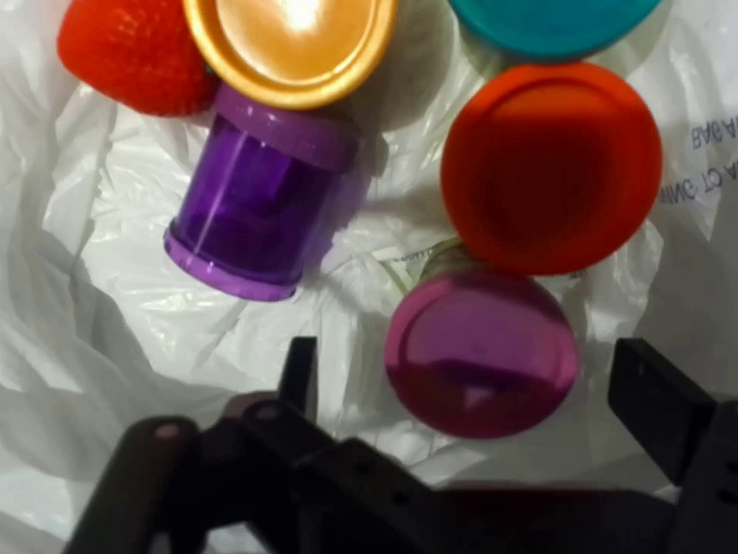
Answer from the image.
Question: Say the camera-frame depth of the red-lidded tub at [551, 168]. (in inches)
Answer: approximately 5.6 in

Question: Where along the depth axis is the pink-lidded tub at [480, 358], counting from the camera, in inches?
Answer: approximately 6.3 in

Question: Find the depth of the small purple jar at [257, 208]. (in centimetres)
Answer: approximately 16.5 cm

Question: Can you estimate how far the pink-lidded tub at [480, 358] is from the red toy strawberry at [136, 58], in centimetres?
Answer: approximately 12.7 cm

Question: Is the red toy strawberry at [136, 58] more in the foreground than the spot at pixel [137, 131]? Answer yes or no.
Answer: yes

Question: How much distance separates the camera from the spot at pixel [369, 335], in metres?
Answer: approximately 0.210 m

